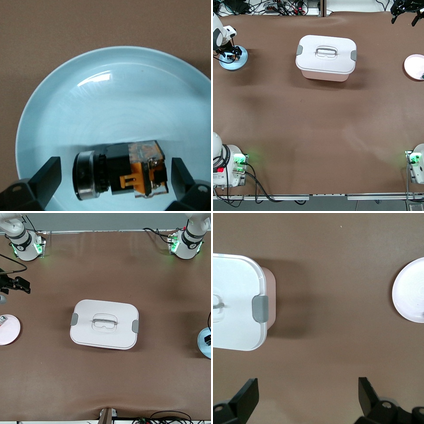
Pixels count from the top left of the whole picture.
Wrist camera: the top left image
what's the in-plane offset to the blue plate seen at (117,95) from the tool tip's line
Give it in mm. You'd go 2 millimetres to the right and 64 millimetres up.
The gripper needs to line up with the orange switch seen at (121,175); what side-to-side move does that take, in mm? 6 millimetres to the right to line up with the orange switch seen at (121,175).
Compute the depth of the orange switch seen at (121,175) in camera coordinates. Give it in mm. About 131 millimetres from the camera.
